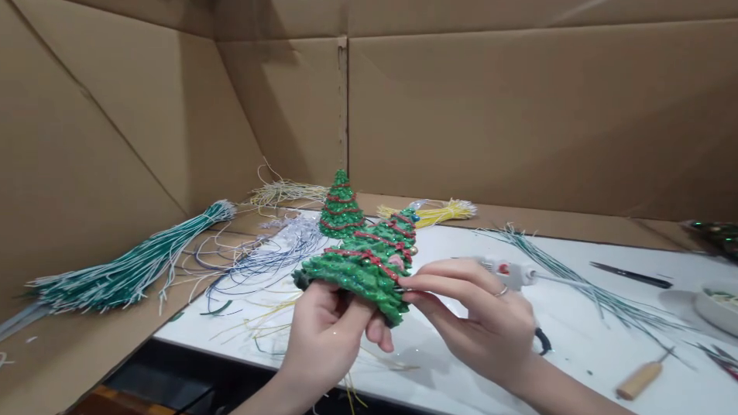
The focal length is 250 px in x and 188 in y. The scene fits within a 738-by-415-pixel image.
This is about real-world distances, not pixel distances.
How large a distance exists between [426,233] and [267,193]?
0.439m

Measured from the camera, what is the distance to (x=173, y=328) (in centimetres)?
26.4

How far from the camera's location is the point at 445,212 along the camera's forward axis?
56.1cm

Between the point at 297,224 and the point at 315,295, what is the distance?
376 mm

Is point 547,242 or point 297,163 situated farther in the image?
point 297,163

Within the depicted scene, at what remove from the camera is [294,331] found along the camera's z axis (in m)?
0.158

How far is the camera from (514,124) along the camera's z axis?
66.0cm

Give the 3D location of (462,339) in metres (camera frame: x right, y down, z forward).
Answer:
(0.064, 0.120, 0.160)

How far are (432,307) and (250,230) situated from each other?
0.433 metres

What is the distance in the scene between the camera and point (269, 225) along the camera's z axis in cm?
51.0

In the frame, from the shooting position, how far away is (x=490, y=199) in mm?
742

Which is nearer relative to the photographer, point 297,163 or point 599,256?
point 599,256

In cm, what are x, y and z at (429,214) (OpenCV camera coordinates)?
(13.4, 2.4, 55.5)

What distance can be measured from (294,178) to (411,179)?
1.163 ft

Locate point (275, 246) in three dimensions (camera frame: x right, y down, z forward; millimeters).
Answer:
(-173, 98, 437)

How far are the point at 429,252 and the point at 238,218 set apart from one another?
0.415m

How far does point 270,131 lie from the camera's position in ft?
2.281

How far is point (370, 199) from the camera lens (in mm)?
719

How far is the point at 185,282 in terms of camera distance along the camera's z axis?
0.332m

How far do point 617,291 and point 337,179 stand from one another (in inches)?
19.43
